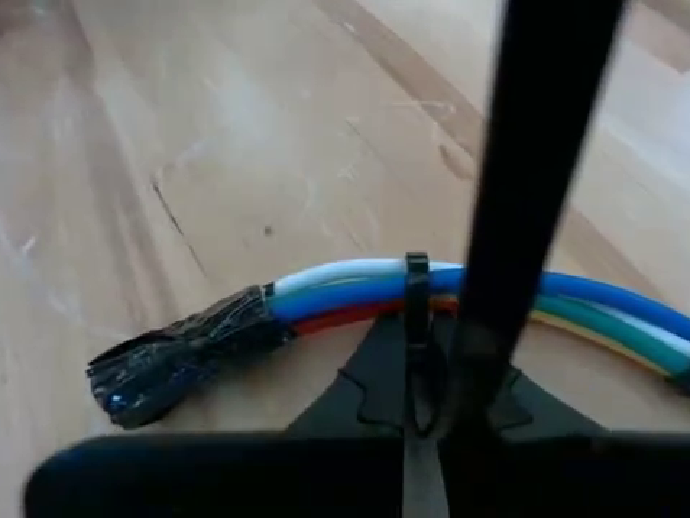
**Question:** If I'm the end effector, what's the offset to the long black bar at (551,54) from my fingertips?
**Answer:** 0.2 centimetres to the right, then 5.8 centimetres up, then 6.0 centimetres back.

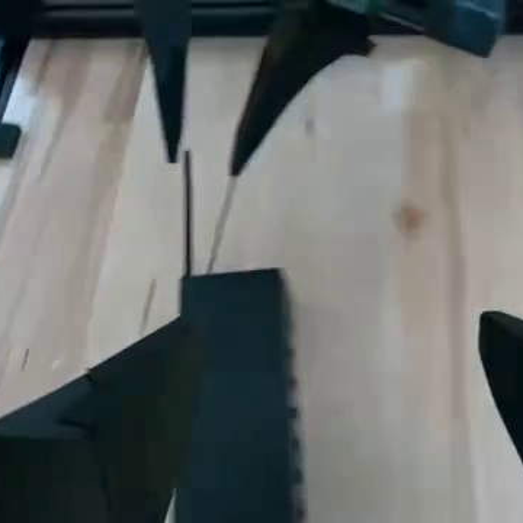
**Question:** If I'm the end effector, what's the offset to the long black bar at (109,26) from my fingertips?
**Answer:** 16.8 centimetres to the left, then 10.0 centimetres up, then 32.0 centimetres forward.

